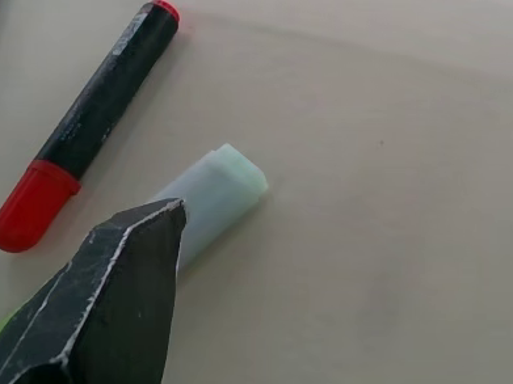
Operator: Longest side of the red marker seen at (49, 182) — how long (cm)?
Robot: approximately 11.8 centimetres
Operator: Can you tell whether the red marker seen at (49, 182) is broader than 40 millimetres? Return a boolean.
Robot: false
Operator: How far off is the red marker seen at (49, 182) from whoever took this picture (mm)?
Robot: approximately 184 millimetres
